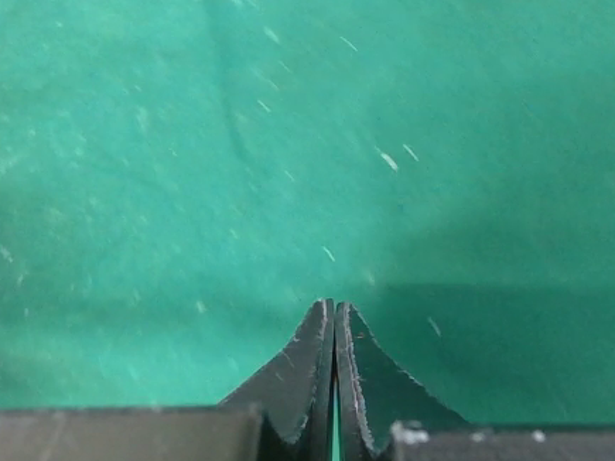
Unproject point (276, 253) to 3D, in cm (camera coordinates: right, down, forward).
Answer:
(-1.0, 0.8, 18.0)

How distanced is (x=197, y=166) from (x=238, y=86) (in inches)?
1.22

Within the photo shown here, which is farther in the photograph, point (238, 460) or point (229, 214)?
point (229, 214)

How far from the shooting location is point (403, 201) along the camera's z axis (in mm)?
153

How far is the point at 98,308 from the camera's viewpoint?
234 mm

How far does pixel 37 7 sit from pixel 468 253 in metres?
0.172

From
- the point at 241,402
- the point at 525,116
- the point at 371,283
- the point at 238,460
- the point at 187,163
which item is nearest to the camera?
the point at 238,460

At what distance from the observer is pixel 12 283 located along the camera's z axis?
0.852ft

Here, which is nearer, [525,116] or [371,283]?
[525,116]

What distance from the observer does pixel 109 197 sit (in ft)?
0.689

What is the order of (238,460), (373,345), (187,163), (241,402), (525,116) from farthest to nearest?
(187,163) → (525,116) → (373,345) → (241,402) → (238,460)

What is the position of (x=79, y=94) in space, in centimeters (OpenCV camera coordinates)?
(-8.1, -4.9, 20.4)

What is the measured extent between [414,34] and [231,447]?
12.7 cm

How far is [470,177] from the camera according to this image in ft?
0.466

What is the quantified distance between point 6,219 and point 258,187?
0.136 metres

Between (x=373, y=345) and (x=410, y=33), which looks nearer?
(x=373, y=345)

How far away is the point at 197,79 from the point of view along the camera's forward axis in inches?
6.93

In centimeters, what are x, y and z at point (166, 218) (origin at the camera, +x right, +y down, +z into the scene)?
(-4.9, -0.4, 19.9)

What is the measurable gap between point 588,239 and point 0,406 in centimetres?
29.6

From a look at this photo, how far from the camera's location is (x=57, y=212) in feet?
0.752

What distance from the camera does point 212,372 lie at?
8.29 inches

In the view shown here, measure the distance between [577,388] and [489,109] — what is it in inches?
3.00

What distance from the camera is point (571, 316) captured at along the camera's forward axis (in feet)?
0.449
